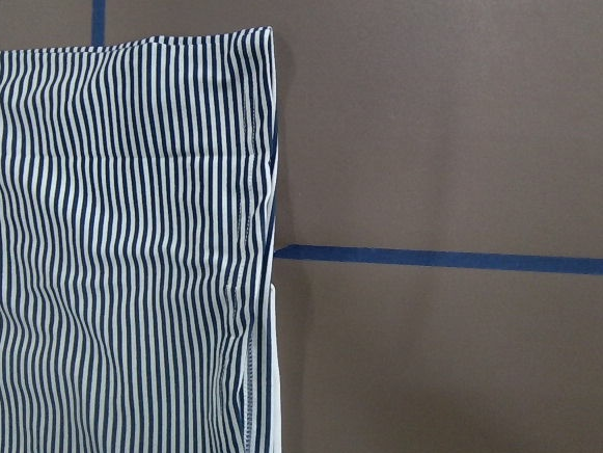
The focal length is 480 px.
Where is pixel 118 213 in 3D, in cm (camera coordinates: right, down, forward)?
(-12.5, -0.9, 32.5)

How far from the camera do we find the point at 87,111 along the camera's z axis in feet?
1.06

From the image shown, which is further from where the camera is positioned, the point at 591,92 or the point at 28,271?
the point at 28,271

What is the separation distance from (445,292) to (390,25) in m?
0.17

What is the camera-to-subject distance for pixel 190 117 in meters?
0.32

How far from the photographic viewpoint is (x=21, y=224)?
332 millimetres

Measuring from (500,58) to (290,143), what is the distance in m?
0.14

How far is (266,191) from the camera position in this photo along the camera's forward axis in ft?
1.02

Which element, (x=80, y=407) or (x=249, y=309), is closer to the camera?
(x=249, y=309)

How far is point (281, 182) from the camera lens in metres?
0.32

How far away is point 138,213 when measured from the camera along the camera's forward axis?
0.32 meters

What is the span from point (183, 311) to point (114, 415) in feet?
0.30

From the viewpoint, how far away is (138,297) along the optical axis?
324 millimetres

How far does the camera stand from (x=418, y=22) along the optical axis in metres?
0.30

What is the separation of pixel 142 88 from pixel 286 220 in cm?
13.0

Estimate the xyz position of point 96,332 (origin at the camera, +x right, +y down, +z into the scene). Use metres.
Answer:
(-0.141, 0.073, 0.326)

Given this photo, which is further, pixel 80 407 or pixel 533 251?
pixel 80 407

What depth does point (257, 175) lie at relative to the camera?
31.0cm

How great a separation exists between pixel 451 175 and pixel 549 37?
0.10 meters

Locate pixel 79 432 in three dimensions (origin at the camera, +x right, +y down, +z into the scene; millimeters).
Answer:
(-153, 142, 328)

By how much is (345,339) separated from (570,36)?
0.764ft
